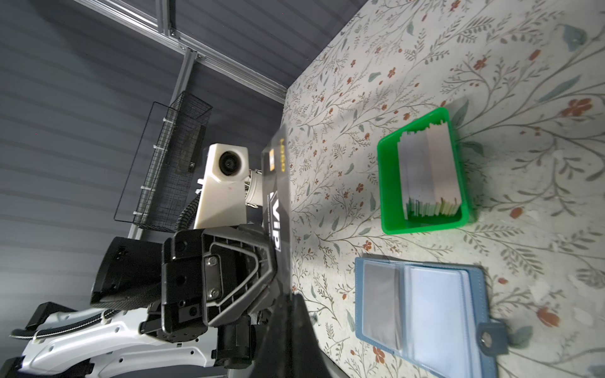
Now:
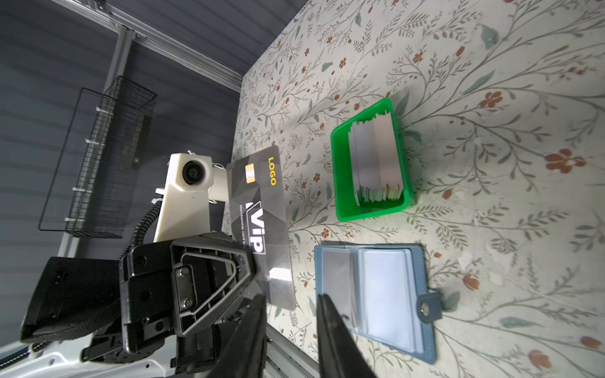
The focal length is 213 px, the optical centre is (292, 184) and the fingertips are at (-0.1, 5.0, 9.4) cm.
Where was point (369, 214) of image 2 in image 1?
[418, 229]
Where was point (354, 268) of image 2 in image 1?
[399, 285]
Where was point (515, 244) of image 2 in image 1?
out of view
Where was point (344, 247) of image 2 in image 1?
[389, 261]
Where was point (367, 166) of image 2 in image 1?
[418, 178]
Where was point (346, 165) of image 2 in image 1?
[393, 177]
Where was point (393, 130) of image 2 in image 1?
[450, 141]
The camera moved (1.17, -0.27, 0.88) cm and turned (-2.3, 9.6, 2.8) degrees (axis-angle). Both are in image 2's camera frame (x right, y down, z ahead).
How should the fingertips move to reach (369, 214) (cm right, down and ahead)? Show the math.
Match in image 1: (418, 229)
Lens distortion: small
Without the rotation = (418, 229) rotated by (2.3, -9.6, -2.8) degrees = (375, 212)
Parallax in x = 375 - 369 = 6 px, too small to triangulate
Depth by eye ≈ 24.7 cm
Right of the camera ≈ 9.0 cm
Down from the camera ≈ 3.3 cm
Offset = (right, down, depth) - fingertips = (9.0, 3.3, 24.7) - (-0.1, 5.0, 9.4) = (9.1, -1.7, 15.3) cm
Is that point where the fingertips would close? no
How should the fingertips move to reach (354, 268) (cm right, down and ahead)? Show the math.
Match in image 1: (399, 285)
Lens distortion: small
Without the rotation = (399, 285) rotated by (2.3, -9.6, -2.8) degrees = (360, 264)
Parallax in x = 360 - 354 = 6 px, too small to triangulate
Depth by eye ≈ 28.6 cm
Right of the camera ≈ 8.4 cm
Down from the camera ≈ 10.6 cm
Offset = (right, down, depth) - fingertips = (8.4, 10.6, 28.6) - (-0.1, 5.0, 9.4) = (8.5, 5.6, 19.2) cm
Is that point where the fingertips would close? no
